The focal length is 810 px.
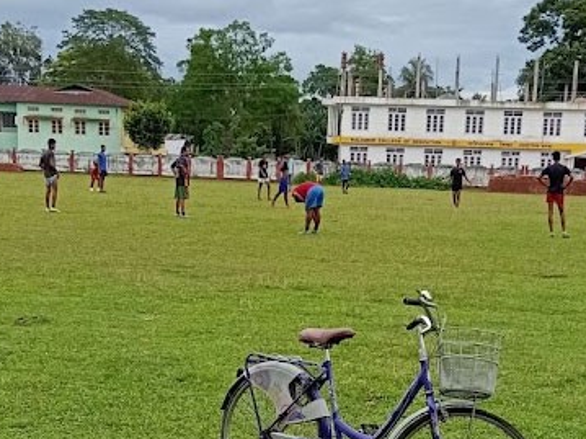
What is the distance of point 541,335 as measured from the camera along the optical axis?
8444 mm

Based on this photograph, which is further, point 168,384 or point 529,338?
point 529,338

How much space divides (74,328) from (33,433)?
9.08 ft

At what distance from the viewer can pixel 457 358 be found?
152 inches

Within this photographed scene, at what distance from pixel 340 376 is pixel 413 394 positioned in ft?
8.51

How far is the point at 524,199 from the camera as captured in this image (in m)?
36.3

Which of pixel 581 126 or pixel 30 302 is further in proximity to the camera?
pixel 581 126

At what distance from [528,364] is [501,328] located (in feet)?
4.84

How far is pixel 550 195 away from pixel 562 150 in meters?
45.1

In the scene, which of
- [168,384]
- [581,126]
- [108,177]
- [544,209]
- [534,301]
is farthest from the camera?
[581,126]

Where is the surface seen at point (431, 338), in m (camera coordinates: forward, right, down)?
(4.54, 0.77, 0.65)

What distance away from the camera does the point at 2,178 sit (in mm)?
38608

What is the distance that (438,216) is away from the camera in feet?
80.1

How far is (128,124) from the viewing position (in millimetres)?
63329

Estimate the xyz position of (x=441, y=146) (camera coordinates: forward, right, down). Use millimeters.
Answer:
(62628, 11559, -5711)

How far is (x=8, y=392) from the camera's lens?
6257 millimetres

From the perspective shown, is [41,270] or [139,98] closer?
[41,270]

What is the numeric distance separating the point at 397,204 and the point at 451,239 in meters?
12.3

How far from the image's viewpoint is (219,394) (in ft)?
20.8

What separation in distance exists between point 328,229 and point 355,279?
24.8ft

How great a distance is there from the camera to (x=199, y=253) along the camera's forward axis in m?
13.9

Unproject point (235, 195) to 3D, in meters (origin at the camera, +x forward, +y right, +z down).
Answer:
(32.67, -2.26, -1.00)

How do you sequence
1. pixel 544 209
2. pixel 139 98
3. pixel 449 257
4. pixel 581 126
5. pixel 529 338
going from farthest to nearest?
pixel 139 98 → pixel 581 126 → pixel 544 209 → pixel 449 257 → pixel 529 338
